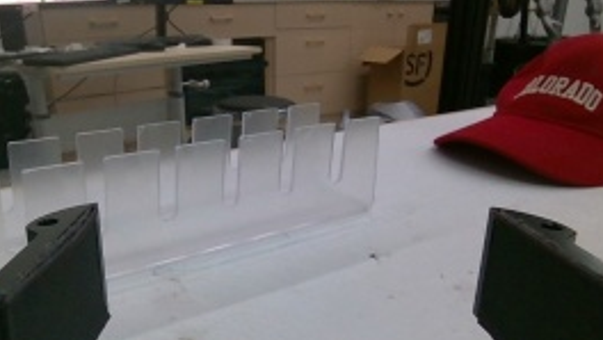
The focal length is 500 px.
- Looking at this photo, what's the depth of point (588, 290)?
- about 7.5 centimetres
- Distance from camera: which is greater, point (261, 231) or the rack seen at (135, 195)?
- point (261, 231)
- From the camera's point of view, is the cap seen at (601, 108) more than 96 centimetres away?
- no
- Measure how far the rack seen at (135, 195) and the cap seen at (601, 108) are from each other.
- about 39.7 centimetres
